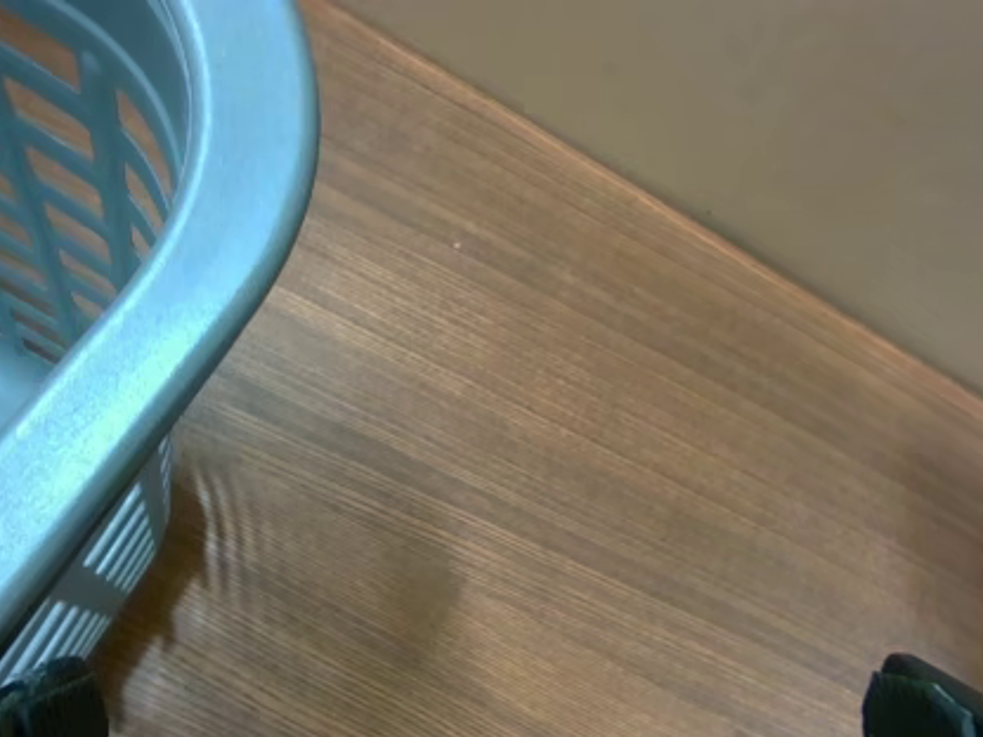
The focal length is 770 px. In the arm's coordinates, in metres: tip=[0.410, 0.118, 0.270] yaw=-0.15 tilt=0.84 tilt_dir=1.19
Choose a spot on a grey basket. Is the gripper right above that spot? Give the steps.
Grey basket: pixel (79, 107)
Where the gripper would land: (330, 706)
Error right in the picture ≈ -0.085 m
Error up in the picture ≈ 0.131 m
Picture right, in the arm's axes = (cos(yaw), sin(yaw)) = (cos(-0.15), sin(-0.15)) = (0.989, -0.149)
Picture up, in the arm's axes = (-sin(yaw), cos(yaw)) = (0.149, 0.989)
Move = error right × picture right + error up × picture up = -0.085 × (0.989, -0.149) + 0.131 × (0.149, 0.989) = (-0.065, 0.142) m
Target = tip + move = (0.410, 0.118) + (-0.065, 0.142) = (0.345, 0.260) m
Length of the move = √((-0.065)² + 0.142²) = 0.156 m
Lined up (within 0.02 m)? 0.156 ≥ 0.02, so no
